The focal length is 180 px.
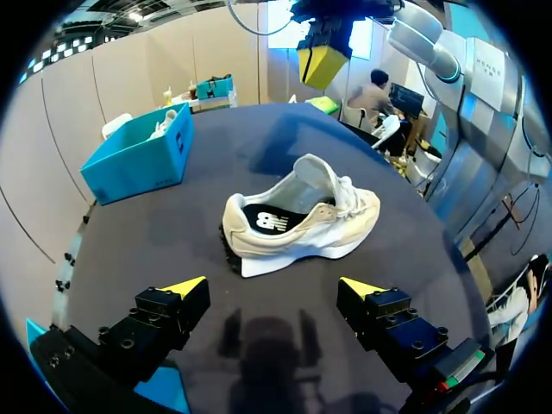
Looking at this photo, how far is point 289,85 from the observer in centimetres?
178.5

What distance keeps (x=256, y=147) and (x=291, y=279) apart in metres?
0.419

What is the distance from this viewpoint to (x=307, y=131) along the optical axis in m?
0.637

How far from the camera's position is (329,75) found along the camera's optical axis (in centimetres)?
11.2

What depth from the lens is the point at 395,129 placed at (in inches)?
33.33

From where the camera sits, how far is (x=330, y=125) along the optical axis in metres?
0.700

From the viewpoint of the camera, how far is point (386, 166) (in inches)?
19.56

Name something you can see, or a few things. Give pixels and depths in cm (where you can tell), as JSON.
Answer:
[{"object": "dark insole", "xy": [269, 221], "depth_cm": 25.3}, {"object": "sneaker", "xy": [302, 219]}]

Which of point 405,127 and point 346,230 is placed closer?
point 346,230

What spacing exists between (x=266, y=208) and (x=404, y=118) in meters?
2.644

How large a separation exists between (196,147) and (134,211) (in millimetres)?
304

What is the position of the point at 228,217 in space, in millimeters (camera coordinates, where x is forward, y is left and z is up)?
(215, 54, -8)

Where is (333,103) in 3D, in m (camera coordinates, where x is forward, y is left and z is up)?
(1.699, -0.659, 1.195)

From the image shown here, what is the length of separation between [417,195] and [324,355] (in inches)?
18.96

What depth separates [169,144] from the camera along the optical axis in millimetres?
349

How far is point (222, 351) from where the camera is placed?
7.37 inches

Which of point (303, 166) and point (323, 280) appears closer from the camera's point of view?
point (303, 166)

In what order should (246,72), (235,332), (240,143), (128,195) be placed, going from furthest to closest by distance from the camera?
(246,72) > (240,143) > (128,195) > (235,332)
